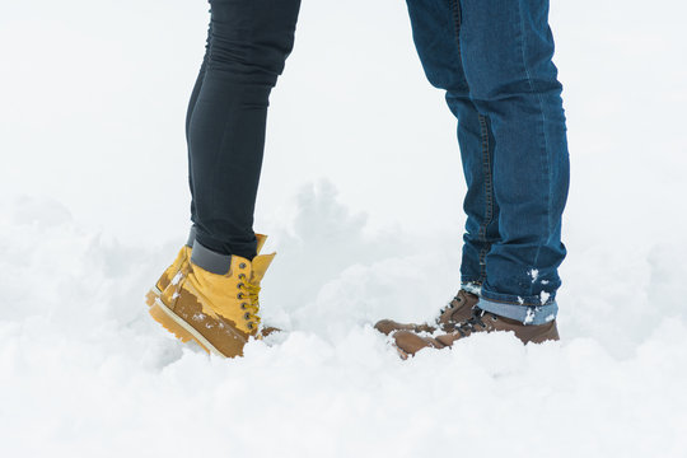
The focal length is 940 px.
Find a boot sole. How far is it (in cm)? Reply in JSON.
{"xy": [180, 326], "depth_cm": 166.4}
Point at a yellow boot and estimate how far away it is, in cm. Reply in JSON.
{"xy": [214, 302], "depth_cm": 166.3}
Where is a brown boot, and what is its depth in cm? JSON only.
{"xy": [476, 326], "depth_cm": 168.0}
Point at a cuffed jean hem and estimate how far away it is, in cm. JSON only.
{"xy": [520, 311], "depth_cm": 166.7}
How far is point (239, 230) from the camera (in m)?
1.648
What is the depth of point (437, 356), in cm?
159.3
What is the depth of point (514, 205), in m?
1.635
